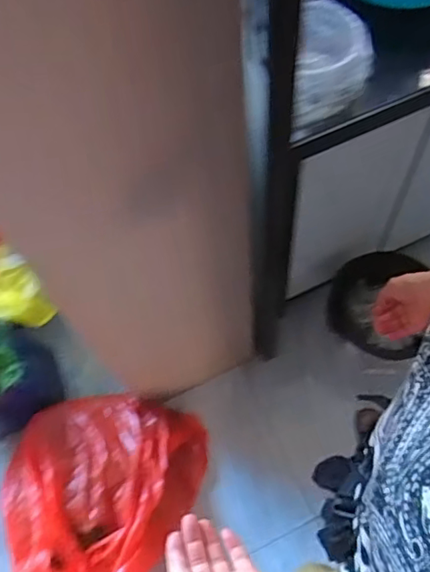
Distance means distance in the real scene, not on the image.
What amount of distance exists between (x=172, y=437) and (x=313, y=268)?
0.55 meters

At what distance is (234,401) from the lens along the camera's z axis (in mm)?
1483

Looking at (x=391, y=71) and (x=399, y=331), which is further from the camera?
(x=391, y=71)

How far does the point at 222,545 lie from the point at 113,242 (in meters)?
0.45

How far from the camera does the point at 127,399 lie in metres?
1.39

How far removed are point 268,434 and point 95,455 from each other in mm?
464

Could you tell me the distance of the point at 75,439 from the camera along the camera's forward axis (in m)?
1.26

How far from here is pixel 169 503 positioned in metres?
1.30

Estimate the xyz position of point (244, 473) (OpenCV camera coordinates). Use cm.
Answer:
(7.4, 46.7, 140.4)

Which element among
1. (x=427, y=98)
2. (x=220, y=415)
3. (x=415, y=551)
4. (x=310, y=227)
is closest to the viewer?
(x=415, y=551)

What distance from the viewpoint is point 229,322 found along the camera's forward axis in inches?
50.40

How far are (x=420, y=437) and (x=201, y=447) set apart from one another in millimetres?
1168

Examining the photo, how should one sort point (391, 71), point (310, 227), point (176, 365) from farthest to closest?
point (176, 365)
point (310, 227)
point (391, 71)

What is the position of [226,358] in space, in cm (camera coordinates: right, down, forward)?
(2.8, 18.3, 140.2)

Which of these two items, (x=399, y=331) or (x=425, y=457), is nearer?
(x=425, y=457)

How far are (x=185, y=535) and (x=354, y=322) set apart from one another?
2.970 ft

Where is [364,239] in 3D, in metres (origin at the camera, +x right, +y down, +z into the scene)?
(0.370, -0.117, 1.324)

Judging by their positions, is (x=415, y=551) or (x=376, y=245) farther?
(x=376, y=245)

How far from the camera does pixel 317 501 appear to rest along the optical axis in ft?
4.48

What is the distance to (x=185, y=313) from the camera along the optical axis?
1.13m

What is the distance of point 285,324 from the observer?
59.18 inches

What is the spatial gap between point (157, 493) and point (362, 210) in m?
0.78

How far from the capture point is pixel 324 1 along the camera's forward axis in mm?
818
